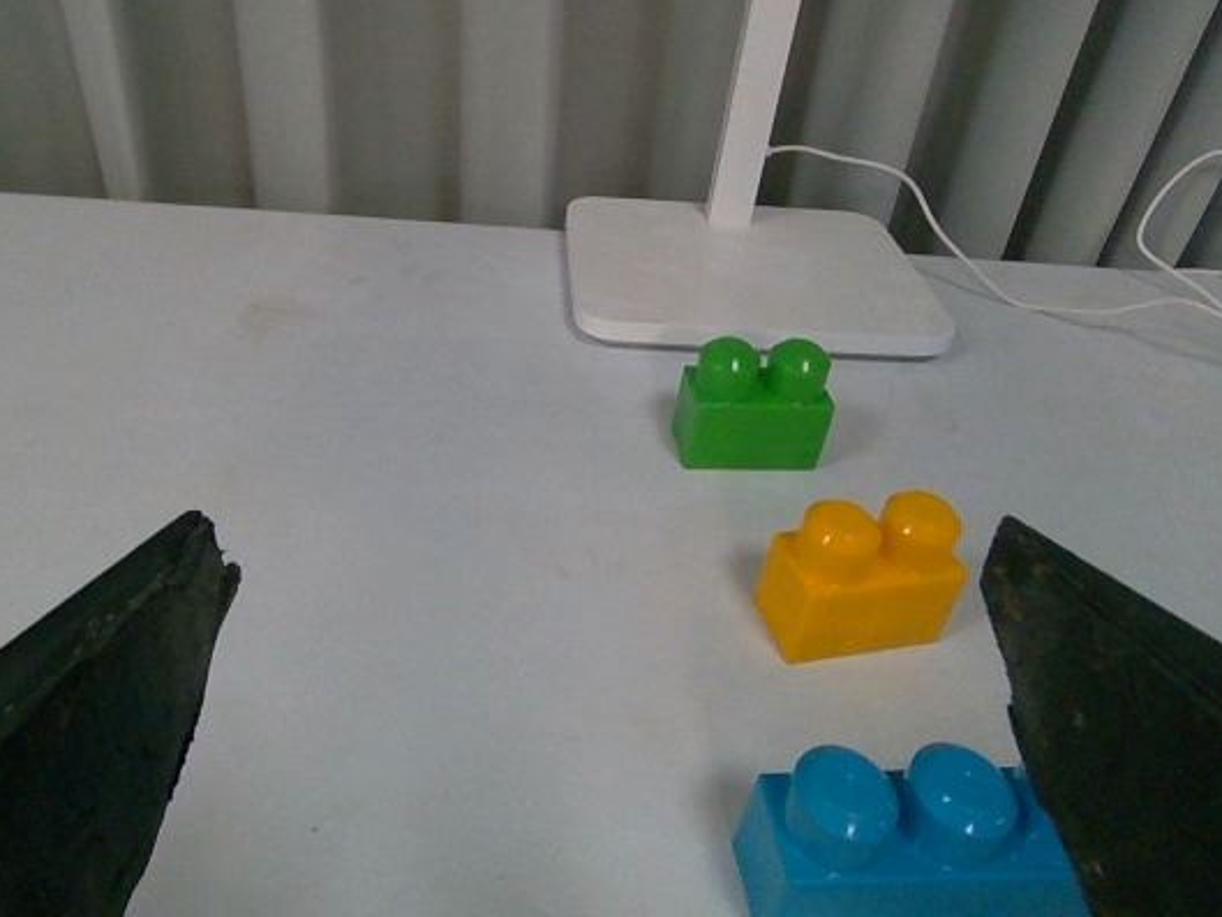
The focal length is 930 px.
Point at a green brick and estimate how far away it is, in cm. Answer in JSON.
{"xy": [756, 407], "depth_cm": 40.5}
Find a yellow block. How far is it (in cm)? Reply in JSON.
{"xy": [860, 578], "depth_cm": 31.9}
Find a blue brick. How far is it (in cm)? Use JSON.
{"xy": [913, 839], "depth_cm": 23.3}
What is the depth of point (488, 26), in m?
0.600
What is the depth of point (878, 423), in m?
0.466
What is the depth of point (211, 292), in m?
0.551
